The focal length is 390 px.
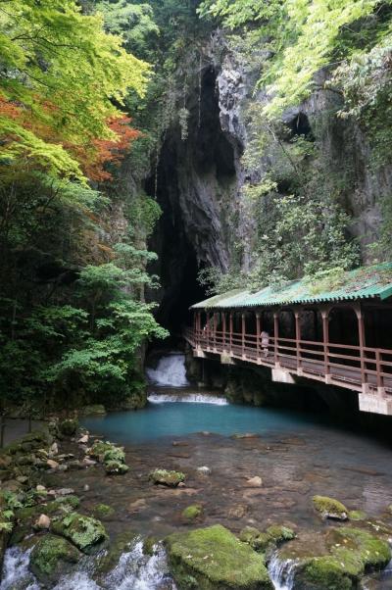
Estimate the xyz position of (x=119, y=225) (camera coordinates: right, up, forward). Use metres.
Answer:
(-4.38, 3.93, 21.95)

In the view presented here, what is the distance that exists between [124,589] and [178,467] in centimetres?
401

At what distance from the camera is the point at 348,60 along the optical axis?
1180cm

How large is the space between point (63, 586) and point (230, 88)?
1023 inches

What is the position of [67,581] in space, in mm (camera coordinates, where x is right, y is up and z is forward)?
(-1779, -3957, 5328)

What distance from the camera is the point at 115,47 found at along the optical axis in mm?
6598

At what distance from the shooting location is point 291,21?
532 inches

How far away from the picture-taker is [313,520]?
6.65m

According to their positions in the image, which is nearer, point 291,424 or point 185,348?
point 291,424

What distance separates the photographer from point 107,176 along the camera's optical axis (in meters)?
18.9

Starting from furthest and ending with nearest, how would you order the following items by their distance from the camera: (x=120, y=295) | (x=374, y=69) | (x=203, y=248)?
(x=203, y=248), (x=120, y=295), (x=374, y=69)

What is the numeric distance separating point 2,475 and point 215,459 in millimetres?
4987

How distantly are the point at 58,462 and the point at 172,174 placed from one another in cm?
2607

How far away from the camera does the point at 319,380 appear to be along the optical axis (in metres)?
12.3

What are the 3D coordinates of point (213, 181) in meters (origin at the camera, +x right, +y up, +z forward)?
(1.32, 8.68, 29.59)

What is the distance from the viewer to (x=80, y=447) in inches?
425

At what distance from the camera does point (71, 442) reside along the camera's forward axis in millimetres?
11258

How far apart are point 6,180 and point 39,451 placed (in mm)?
9610

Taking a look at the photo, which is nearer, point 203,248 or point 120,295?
point 120,295

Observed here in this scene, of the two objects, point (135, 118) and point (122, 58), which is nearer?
point (122, 58)

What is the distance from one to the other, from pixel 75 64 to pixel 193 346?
881 inches

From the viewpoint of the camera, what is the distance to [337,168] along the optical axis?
17062 millimetres

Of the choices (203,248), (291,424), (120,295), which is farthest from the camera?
(203,248)
